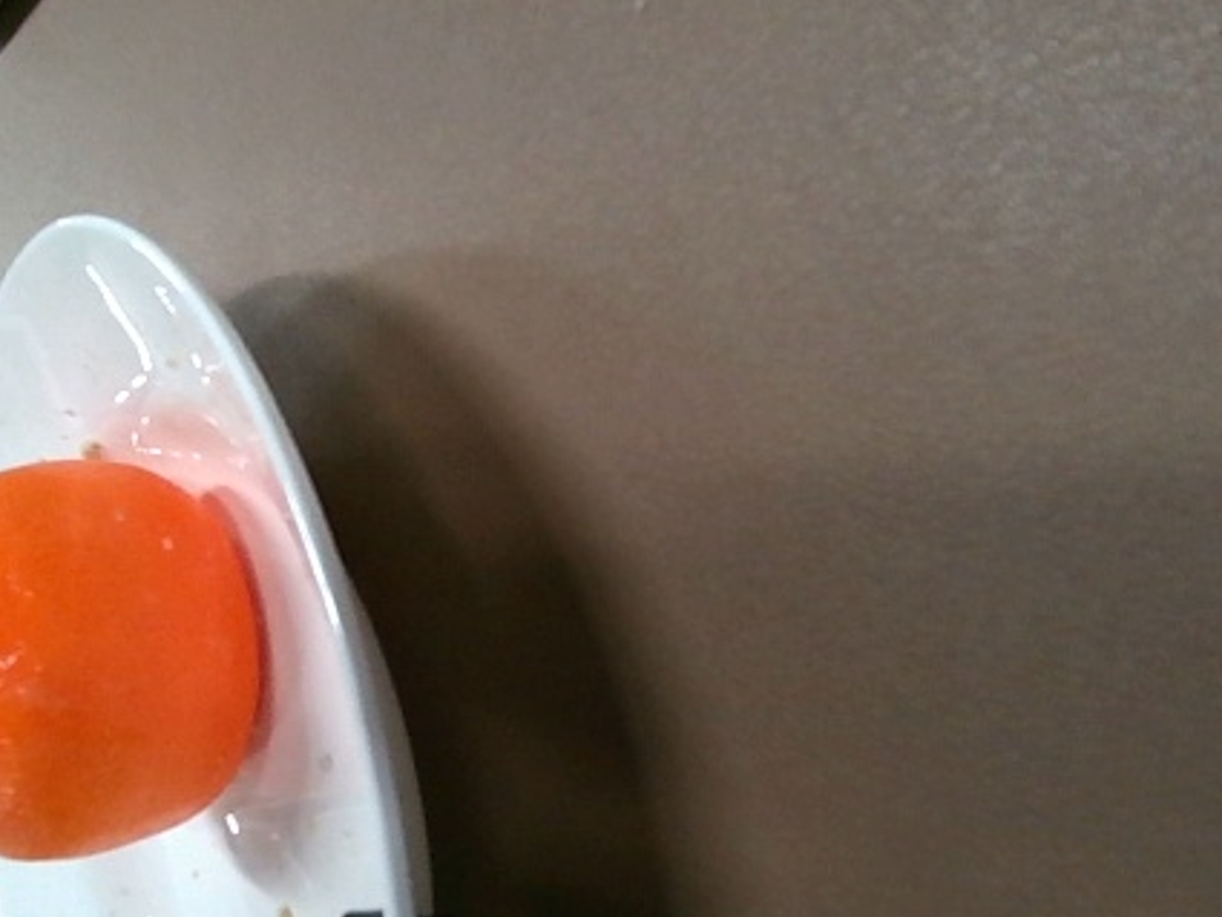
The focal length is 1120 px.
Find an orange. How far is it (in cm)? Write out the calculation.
Location: (76, 616)
Opposite edges: (79, 461), (79, 855)
Size in the image = 855 − 461 = 394 px
Physical size ≈ 7.3 cm
Depth = focal length × physical size / size in the image = 1120 × 7.3 / 394 = 20.8 cm
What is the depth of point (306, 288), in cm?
19.8
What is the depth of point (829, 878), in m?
0.120
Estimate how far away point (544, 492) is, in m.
0.151
